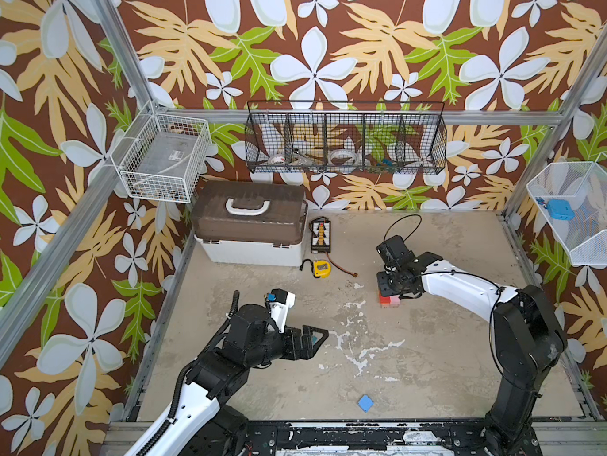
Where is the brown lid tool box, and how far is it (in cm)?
(252, 234), 97.2 cm
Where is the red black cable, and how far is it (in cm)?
(355, 274), 105.3 cm
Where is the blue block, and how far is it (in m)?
(366, 403), 0.808 m
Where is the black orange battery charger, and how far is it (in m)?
(320, 235), 1.140 m
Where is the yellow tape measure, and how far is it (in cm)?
(321, 269), 103.9 cm
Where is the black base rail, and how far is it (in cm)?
(465, 438), 75.6 cm
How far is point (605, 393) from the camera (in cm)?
81.7
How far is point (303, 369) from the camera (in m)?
0.870
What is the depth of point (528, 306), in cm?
54.4
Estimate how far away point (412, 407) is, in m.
0.811
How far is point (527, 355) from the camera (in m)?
0.487
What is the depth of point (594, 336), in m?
0.846
